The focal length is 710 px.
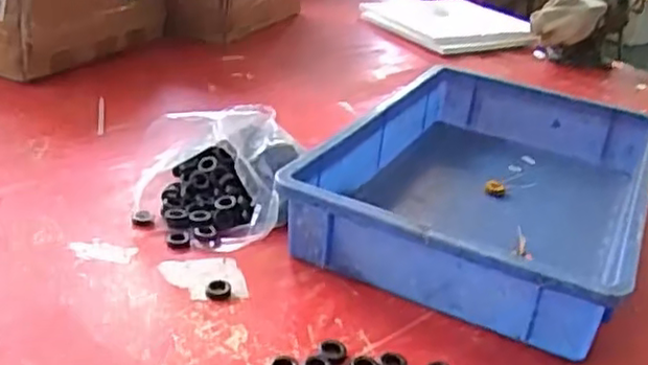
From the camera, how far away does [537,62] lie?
4.241 feet

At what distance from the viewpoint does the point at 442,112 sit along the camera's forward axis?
3.089 ft

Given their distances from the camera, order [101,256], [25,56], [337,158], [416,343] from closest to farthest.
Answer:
[416,343], [101,256], [337,158], [25,56]

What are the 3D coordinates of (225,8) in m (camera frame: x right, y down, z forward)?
(-0.160, -0.281, 1.146)

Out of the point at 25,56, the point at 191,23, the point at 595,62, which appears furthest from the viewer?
the point at 595,62

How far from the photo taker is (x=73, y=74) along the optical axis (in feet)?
3.215

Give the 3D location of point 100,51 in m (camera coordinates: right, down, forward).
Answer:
(-0.340, -0.199, 1.081)

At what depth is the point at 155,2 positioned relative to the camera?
3.728 ft

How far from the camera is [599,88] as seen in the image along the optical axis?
4.045 feet

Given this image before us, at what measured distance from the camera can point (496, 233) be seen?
694 millimetres

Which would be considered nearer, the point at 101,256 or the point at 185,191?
the point at 101,256

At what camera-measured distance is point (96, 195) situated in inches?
27.23

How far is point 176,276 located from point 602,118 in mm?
557

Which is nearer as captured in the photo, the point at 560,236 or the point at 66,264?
the point at 66,264

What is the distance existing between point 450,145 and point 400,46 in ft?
1.368

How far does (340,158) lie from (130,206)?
0.669 ft

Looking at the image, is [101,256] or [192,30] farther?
[192,30]

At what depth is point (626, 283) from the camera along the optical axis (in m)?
0.490

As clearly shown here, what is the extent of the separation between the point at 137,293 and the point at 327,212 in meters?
0.164

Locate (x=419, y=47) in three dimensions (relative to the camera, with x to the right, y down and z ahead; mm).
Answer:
(174, -245, 1277)

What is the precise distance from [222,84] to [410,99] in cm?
32.4

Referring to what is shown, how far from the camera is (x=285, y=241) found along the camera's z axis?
64.4 cm

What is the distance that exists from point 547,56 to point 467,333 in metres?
0.864
